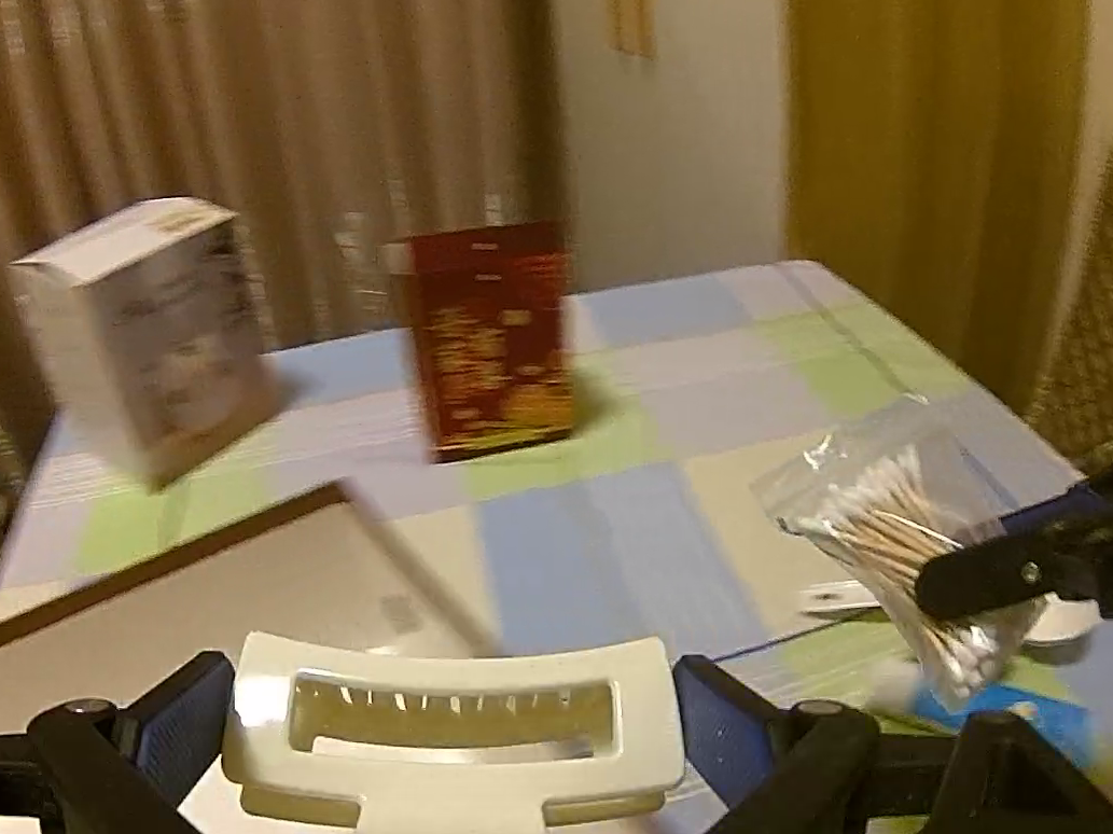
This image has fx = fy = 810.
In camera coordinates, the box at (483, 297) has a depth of 51.3 centimetres.
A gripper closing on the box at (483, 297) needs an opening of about 10.2 centimetres.
